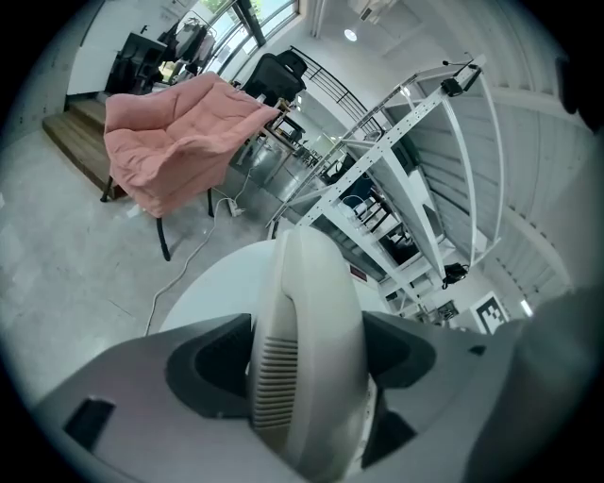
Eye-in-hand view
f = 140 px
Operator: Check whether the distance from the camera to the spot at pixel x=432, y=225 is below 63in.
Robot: Nope.
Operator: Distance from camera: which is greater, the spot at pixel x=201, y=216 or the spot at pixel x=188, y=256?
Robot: The spot at pixel x=201, y=216, it's more distant.
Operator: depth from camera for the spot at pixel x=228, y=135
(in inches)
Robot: I'd say 20.1in.
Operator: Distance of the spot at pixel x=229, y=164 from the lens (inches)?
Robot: Around 40.2in.
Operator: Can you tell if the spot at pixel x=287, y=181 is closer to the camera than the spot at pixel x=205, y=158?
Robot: Nope.
